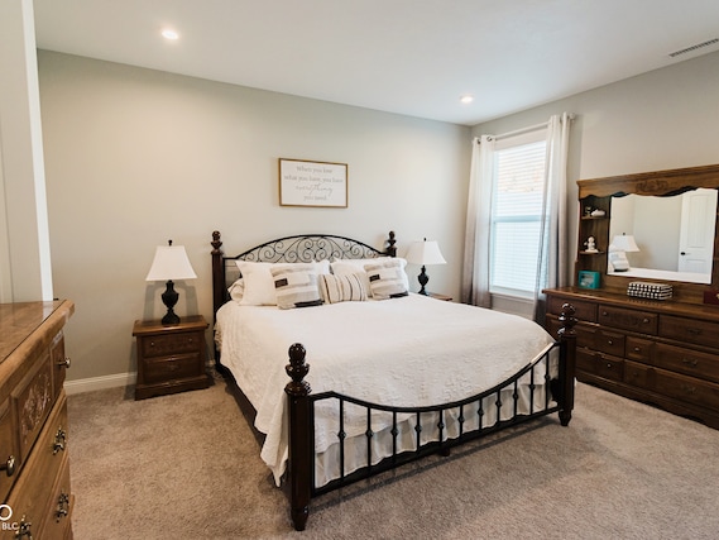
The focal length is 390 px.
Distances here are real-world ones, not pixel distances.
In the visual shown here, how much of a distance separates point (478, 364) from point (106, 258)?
3045 mm

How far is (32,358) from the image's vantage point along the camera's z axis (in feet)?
2.93

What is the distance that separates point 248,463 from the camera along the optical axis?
7.48ft

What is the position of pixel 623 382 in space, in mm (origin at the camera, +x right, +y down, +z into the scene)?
(2130, 906, 3147)

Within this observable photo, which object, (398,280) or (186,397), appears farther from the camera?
(398,280)

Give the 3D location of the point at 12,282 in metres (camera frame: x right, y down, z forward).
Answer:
(-1.20, 0.04, 1.38)

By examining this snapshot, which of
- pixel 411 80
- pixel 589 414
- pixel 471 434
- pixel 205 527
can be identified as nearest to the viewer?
pixel 205 527

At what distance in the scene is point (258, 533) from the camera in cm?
176

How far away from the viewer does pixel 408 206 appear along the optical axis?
4692 mm

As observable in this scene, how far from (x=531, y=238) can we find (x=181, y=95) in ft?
12.5

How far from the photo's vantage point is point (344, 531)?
5.77 ft

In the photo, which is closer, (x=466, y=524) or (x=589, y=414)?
(x=466, y=524)

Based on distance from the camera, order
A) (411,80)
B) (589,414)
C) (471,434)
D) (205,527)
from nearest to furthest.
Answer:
(205,527), (471,434), (589,414), (411,80)

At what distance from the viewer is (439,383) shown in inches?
85.5

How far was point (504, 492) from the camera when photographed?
2.01 m

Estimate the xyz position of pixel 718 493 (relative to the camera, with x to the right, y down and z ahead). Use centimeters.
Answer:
(184, 114, 199)

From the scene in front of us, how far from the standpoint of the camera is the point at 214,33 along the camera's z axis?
2.74 meters

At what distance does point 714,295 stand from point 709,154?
1.07m

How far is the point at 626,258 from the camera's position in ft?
11.6

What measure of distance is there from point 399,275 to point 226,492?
2337 millimetres

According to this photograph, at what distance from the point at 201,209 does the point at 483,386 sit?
2811 mm

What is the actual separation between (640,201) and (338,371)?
3135mm

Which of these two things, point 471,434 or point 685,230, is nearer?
point 471,434
